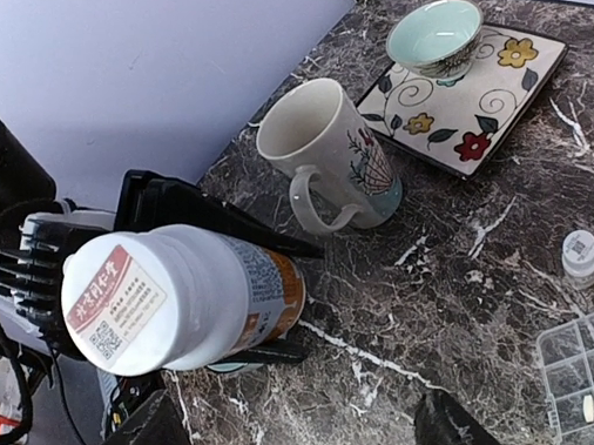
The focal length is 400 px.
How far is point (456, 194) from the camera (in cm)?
36.7
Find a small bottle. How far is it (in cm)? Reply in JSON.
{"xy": [581, 255], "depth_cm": 22.2}
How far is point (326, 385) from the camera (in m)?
0.34
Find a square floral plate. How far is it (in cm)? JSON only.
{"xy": [453, 125], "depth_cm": 40.1}
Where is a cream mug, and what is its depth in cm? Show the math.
Pixel: (312, 120)
Endpoints: (287, 94), (364, 227)
Size in the image = √((364 − 287)² + (227 − 94)²) = 154 px
Real size ≈ 15.2 cm
Distance from the camera = focal length × real size / size in the image = 400 × 15.2 / 154 = 39.5 cm
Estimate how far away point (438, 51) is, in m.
0.43
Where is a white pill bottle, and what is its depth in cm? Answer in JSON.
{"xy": [174, 296], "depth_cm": 9.5}
